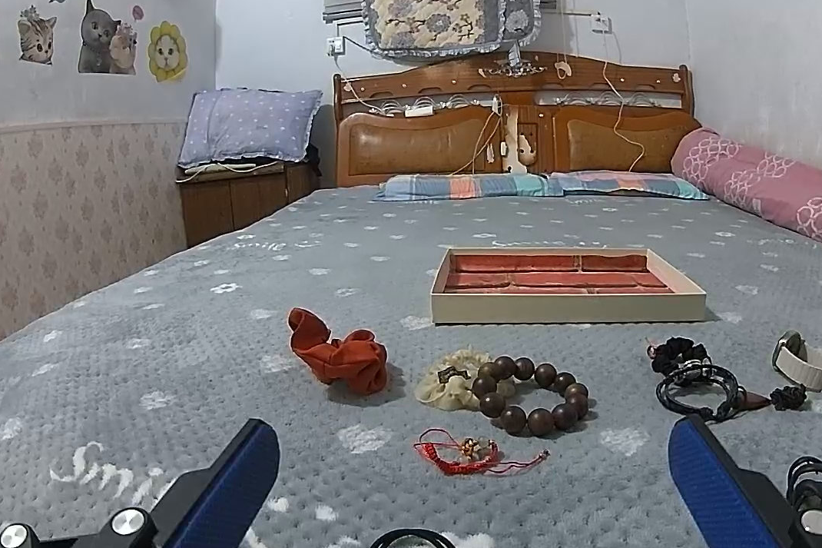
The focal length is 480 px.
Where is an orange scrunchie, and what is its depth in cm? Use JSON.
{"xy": [353, 360], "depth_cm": 37.6}
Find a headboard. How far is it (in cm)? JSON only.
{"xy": [481, 114], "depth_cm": 212.3}
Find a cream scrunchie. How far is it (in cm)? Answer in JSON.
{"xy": [452, 395], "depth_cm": 37.3}
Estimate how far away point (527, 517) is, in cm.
24.4
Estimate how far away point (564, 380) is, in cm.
38.9
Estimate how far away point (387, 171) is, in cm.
211.3
